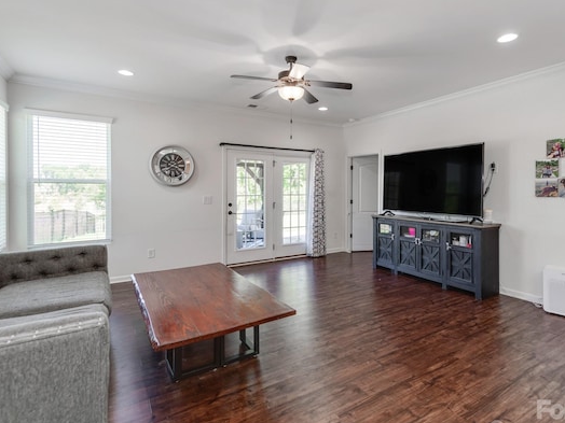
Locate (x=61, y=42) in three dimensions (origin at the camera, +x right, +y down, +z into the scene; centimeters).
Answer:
(-203, -157, 311)

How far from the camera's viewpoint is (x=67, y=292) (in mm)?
2712

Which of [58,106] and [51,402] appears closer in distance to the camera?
[51,402]

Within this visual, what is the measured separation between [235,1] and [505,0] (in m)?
1.92

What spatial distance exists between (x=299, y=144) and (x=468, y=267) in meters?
3.56

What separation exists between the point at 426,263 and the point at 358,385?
2.74 meters

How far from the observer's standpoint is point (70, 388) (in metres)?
1.49

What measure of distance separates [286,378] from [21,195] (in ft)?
13.0

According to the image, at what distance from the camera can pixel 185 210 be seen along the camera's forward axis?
5.13 meters

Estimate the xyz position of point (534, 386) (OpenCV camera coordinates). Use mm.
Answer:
(1665, 1159, 2065)

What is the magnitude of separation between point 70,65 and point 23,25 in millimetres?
872

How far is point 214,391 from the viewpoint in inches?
85.7

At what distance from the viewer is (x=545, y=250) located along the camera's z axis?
349cm

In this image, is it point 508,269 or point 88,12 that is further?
point 508,269

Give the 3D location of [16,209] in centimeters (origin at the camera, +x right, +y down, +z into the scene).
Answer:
(-320, -3, 415)

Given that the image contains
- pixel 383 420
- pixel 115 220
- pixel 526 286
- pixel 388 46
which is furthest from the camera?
pixel 115 220

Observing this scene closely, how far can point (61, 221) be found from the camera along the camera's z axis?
4.40 meters

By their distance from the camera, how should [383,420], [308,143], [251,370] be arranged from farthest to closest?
[308,143]
[251,370]
[383,420]

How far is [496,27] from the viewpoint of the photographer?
254cm

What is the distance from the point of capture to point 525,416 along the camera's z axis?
1818 mm

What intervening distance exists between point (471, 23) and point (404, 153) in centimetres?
248

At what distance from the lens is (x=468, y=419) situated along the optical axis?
5.93 feet

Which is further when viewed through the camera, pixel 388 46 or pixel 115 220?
pixel 115 220
